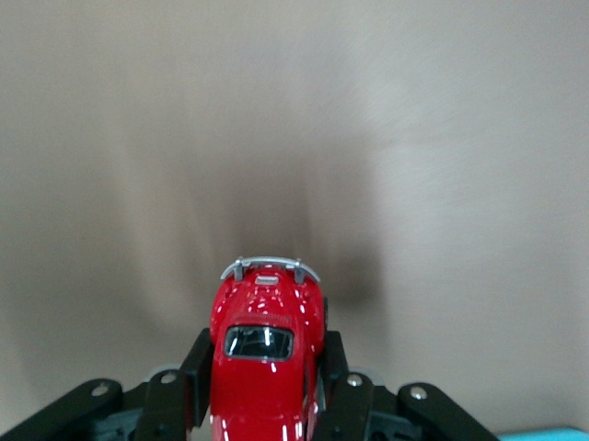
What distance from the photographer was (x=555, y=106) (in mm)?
173

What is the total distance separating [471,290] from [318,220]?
91 millimetres

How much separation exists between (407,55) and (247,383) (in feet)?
0.544

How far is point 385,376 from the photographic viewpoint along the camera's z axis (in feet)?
0.675

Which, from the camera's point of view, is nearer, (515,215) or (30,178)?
(515,215)

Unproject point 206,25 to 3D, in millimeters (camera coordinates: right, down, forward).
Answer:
(-47, -104, 186)

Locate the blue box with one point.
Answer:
[545, 434]

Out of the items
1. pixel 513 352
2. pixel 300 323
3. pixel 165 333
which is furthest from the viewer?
pixel 165 333

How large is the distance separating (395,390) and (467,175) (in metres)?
0.128

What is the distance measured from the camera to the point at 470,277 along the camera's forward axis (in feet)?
0.626

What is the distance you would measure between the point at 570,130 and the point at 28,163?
0.975ft

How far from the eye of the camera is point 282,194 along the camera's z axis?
0.196m

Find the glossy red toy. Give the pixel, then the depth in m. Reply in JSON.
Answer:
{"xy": [265, 353], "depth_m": 0.120}

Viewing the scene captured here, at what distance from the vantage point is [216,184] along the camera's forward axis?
199 mm

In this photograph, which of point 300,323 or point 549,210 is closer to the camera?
point 300,323

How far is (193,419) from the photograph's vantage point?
122 mm

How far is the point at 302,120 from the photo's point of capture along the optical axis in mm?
188

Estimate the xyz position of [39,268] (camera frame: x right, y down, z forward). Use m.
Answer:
(-0.162, 0.029, 0.221)

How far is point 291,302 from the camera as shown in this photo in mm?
130
